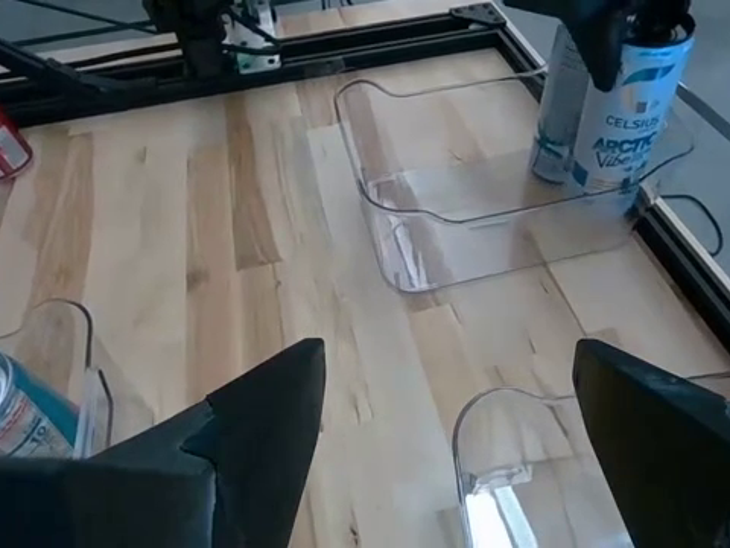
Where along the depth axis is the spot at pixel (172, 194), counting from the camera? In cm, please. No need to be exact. Depth: 52 cm.
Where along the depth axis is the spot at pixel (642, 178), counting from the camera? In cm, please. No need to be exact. Depth: 38 cm.
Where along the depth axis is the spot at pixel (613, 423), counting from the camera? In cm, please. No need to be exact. Depth: 9 cm.
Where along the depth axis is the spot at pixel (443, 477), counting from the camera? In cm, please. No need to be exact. Depth: 32 cm.
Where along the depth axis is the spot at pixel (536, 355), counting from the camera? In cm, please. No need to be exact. Depth: 37 cm.
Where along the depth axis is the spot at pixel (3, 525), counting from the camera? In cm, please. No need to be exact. Depth: 4 cm.
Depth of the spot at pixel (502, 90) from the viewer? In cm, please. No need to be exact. The camera is 59 cm from the spot at pixel (502, 90).
